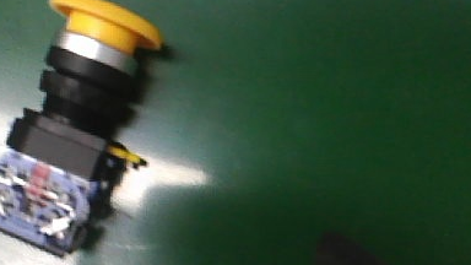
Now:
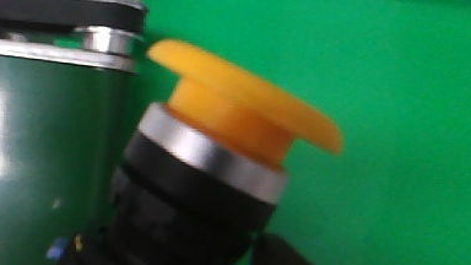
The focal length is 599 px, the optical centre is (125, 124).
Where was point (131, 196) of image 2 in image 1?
moved
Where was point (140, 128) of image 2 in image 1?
moved
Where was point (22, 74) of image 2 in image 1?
out of view
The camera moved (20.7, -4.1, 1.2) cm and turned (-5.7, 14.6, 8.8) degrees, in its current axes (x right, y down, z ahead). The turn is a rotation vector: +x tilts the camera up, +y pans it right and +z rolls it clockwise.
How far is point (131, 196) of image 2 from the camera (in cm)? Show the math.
Same point in image 1: it moved, so can't triangulate
Estimated depth ≈ 10.6 cm
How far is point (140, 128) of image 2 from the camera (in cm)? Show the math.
Same point in image 1: it moved, so can't triangulate
Estimated depth ≈ 11.2 cm
